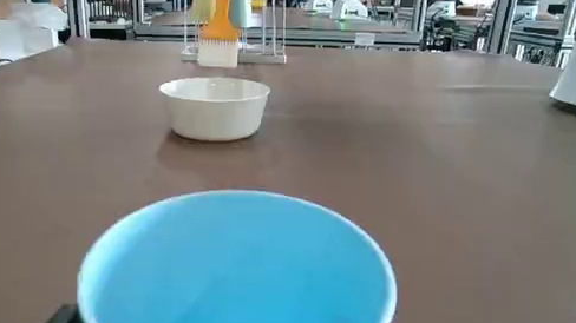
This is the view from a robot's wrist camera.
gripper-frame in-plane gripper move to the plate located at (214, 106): 3.0 cm to the left; 6.9 cm up
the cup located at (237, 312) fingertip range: 0.5 cm
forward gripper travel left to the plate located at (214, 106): 29.9 cm
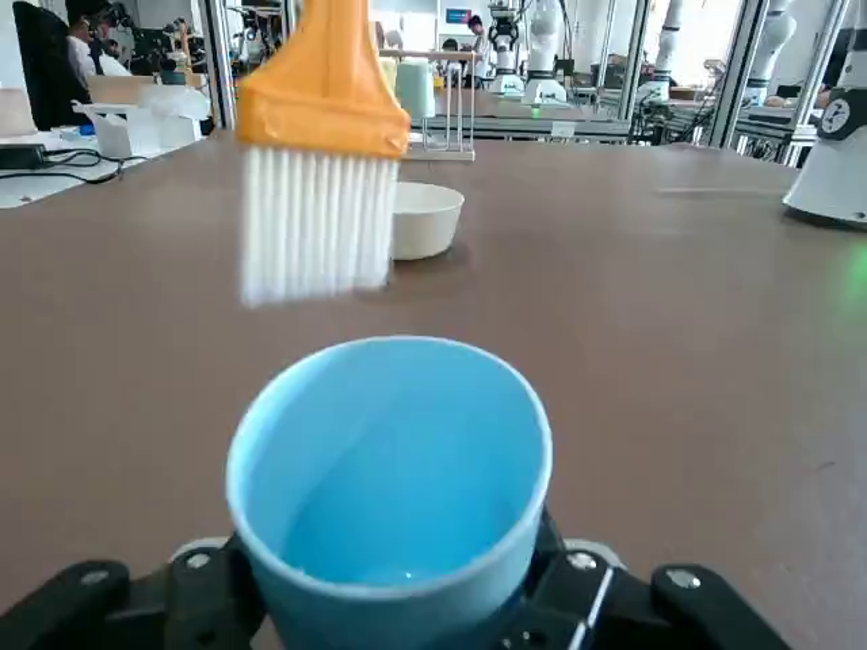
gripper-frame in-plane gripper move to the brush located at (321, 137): 2.9 cm to the left; 11.1 cm up
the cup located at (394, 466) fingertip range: 1.2 cm
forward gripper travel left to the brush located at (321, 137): 2.9 cm
